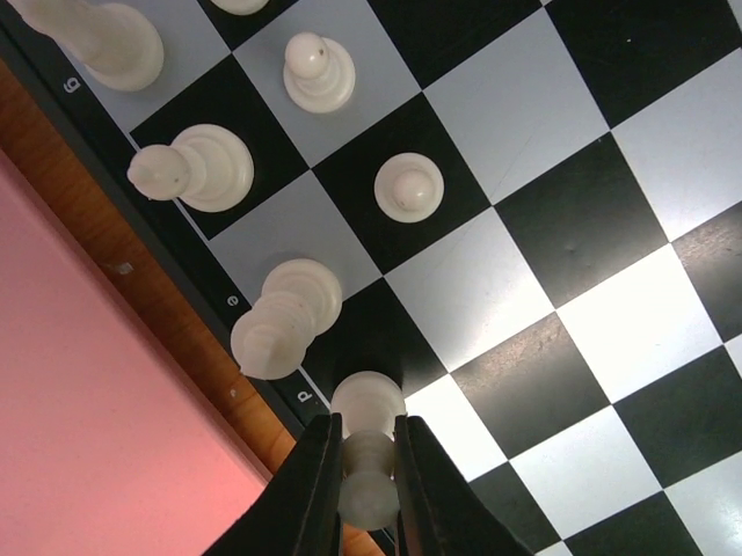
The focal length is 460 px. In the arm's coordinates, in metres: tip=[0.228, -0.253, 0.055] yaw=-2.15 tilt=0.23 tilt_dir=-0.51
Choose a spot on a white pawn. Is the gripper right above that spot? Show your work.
White pawn: at (318, 70)
Spot straight below the gripper: (370, 443)
Offset right in the picture ≈ -0.010 m
Offset up in the picture ≈ 0.074 m
Picture right, in the arm's axes = (cos(yaw), sin(yaw)) = (cos(-2.15), sin(-2.15)) = (-0.547, -0.837)
Picture up, in the arm's axes = (-sin(yaw), cos(yaw)) = (0.837, -0.547)
Move = offset right * picture right + offset up * picture up = -0.010 * (-0.547, -0.837) + 0.074 * (0.837, -0.547) = (0.067, -0.032) m
Target = tip + move = (0.228, -0.253) + (0.067, -0.032) = (0.295, -0.285) m
Length of the move = sqrt(0.067^2 + (-0.032)^2) = 0.074 m
Lined up (within 0.02 m)? 0.074 >= 0.02, so no
